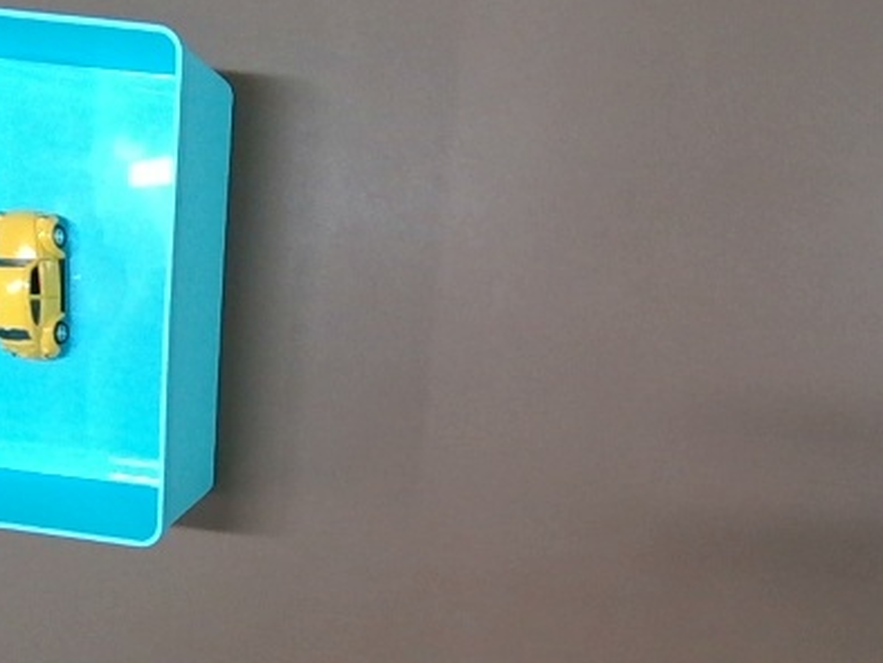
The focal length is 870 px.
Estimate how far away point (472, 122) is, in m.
0.604
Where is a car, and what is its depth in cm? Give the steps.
Position in the image: (25, 284)
Edge pixels: (24, 212), (24, 358)
Size in pixels = 358 - 212 = 146 px
Actual size ≈ 10.4 cm
Distance from the camera = focal length * actual size / size in pixels = 870 * 10.4 / 146 = 62.0 cm
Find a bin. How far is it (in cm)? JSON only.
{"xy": [201, 277], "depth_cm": 58.5}
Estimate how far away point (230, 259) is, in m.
0.629
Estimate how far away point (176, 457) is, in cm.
57.8
